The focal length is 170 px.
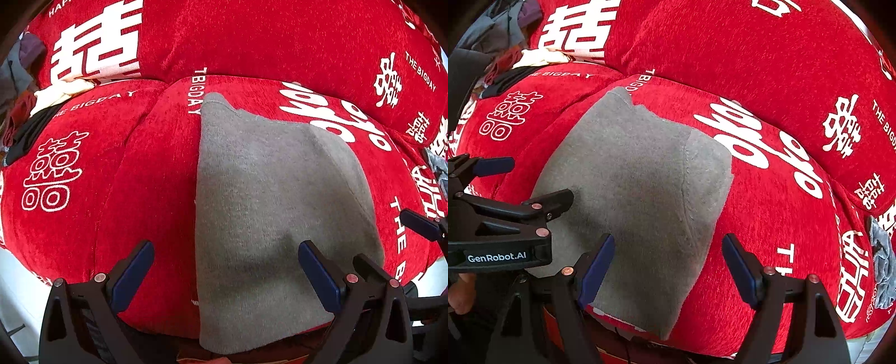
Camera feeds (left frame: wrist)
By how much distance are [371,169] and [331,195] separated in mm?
196

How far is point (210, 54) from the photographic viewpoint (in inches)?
12.25

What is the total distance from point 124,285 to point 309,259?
105 millimetres

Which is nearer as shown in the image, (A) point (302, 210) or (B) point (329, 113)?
(A) point (302, 210)

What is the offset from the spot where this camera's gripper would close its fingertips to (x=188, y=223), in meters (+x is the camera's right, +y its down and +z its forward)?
(-0.037, 0.001, 0.049)

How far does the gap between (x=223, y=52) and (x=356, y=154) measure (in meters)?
0.360

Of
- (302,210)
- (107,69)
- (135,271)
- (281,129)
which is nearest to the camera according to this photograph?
(135,271)

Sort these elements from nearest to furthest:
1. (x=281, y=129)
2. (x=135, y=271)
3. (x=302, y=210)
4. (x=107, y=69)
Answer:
(x=135, y=271), (x=302, y=210), (x=281, y=129), (x=107, y=69)

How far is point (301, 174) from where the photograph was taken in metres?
0.163

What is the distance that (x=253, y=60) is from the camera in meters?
0.319

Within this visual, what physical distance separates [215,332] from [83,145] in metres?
0.333

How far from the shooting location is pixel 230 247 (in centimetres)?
12.5

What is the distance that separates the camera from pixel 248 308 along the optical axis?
110mm

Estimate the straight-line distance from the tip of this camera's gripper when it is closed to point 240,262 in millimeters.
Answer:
25

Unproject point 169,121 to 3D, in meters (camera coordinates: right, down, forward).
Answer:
(-0.090, -0.112, 0.261)

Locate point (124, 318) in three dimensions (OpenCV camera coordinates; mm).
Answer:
(-116, 150, 133)

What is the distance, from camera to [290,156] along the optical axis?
17.7 centimetres

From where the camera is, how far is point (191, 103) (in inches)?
11.36

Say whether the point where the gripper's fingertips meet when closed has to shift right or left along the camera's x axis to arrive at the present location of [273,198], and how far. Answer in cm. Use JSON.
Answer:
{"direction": "right", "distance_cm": 4.3}

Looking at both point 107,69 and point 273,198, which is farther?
point 107,69

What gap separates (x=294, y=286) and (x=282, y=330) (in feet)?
0.135

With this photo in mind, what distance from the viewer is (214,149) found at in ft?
0.531

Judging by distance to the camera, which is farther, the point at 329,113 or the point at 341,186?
the point at 329,113

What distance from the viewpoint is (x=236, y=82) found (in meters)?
0.352

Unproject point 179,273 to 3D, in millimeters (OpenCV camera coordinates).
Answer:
(-46, 85, 159)

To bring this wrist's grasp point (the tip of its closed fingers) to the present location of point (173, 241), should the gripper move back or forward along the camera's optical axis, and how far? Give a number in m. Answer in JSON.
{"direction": "forward", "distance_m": 0.041}

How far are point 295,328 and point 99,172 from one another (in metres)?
0.306
